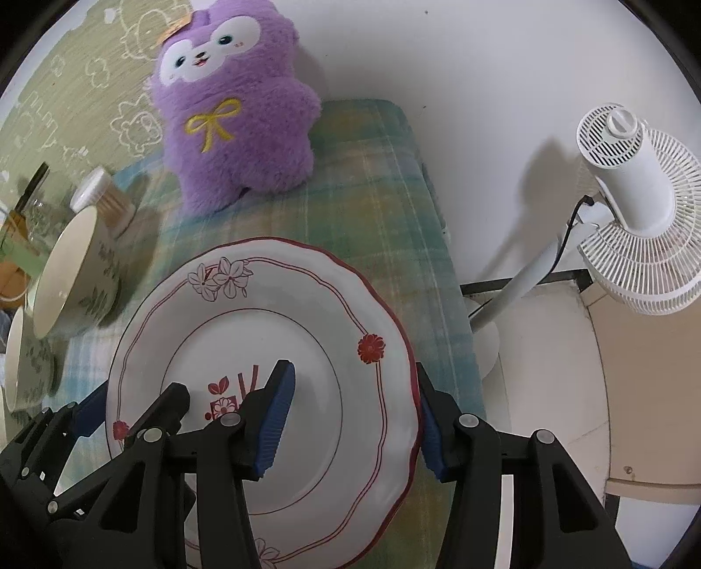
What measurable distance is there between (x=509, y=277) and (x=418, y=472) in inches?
33.77

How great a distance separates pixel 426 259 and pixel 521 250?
633 mm

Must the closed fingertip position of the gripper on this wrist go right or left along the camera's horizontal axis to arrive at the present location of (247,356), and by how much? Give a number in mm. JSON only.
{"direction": "left", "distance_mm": 56}

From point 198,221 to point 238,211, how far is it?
0.04 m

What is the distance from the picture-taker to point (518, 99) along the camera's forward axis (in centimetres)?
23.6

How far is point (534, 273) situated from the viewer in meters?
0.38

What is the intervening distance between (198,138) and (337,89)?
0.18m

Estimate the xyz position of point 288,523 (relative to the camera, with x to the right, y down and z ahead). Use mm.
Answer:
(-27, 99, 87)

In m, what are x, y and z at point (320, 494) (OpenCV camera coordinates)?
(-0.013, 0.086, 0.096)

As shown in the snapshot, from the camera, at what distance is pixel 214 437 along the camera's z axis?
0.07m

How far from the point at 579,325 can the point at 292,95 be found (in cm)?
118.5

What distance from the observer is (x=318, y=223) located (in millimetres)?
181

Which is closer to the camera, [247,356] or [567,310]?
[247,356]

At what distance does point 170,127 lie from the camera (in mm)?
143

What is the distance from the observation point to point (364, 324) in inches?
4.40

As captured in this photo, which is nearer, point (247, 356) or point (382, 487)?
point (382, 487)

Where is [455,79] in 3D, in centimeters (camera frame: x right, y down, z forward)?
(12.8, -26.6, 22.5)

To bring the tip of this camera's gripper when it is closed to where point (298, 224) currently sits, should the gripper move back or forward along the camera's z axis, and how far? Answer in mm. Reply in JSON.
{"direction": "forward", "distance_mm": 54}

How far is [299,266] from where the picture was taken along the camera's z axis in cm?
13.1

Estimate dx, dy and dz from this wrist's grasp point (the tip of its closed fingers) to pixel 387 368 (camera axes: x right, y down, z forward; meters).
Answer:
(0.014, -0.010, -0.029)

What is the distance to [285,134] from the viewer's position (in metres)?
0.17

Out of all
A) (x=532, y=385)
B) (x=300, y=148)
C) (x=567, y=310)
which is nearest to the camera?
(x=300, y=148)

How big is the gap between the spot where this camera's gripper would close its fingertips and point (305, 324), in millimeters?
34

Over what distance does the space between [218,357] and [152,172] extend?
28.9 centimetres

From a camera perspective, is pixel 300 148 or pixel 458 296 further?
pixel 300 148

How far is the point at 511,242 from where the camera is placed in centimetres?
58.3

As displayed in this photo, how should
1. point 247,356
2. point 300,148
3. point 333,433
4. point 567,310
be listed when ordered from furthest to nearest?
point 567,310, point 300,148, point 247,356, point 333,433
